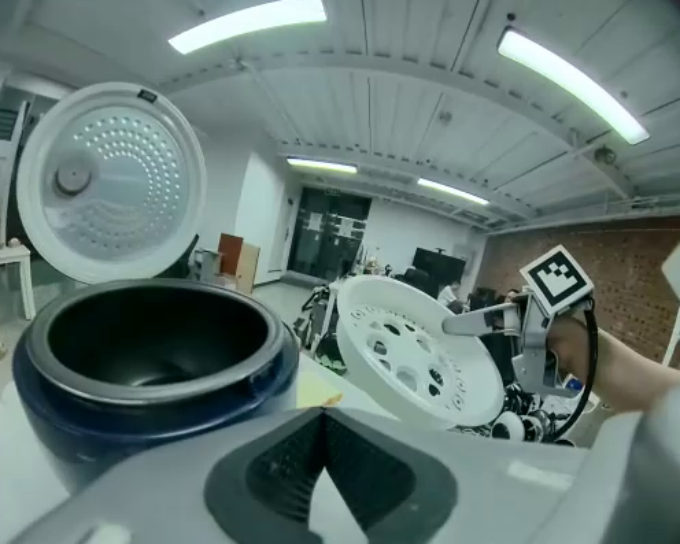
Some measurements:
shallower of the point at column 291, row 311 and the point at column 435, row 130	The point at column 435, row 130
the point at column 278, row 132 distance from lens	3.1 meters
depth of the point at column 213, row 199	3.0 meters
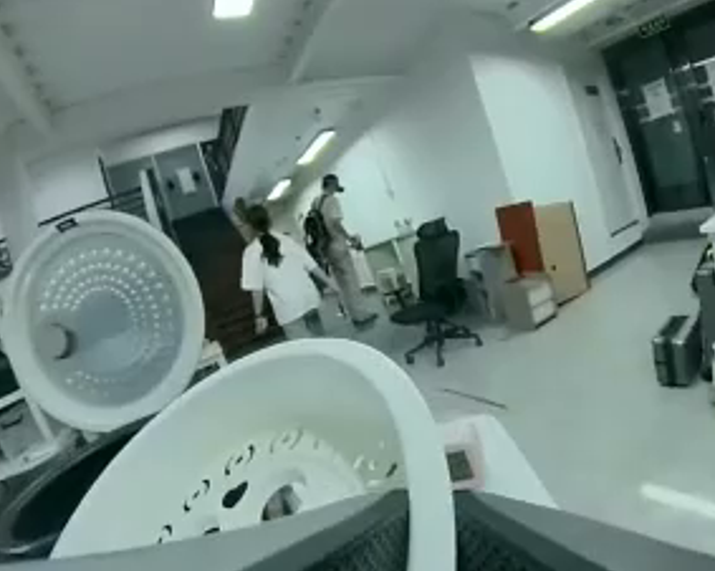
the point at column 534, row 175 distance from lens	3.2 meters
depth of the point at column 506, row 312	2.9 meters
